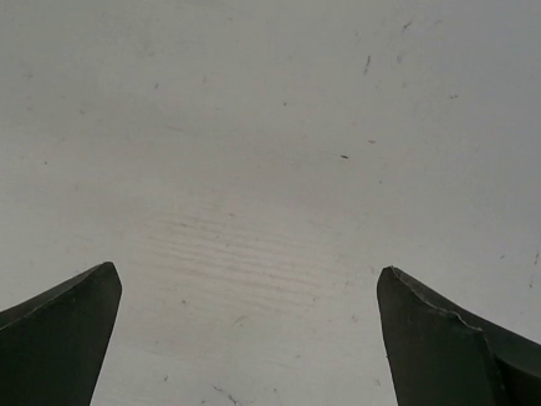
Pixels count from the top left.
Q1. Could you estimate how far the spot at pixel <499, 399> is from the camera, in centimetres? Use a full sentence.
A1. The spot at pixel <499, 399> lies at roughly 7.2 cm from the camera.

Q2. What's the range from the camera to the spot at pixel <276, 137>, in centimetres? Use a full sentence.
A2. Relative to the camera, the spot at pixel <276, 137> sits at a depth of 31.1 cm.

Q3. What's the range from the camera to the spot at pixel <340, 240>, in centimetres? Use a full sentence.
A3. Measured from the camera, the spot at pixel <340, 240> is 29.9 cm away.

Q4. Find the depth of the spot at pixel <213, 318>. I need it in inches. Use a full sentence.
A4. Measured from the camera, the spot at pixel <213, 318> is 10.9 in away.

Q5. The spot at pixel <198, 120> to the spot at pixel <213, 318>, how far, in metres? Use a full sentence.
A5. The segment joining the spot at pixel <198, 120> and the spot at pixel <213, 318> has a length of 0.122 m.

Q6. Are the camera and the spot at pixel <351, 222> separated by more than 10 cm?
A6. yes

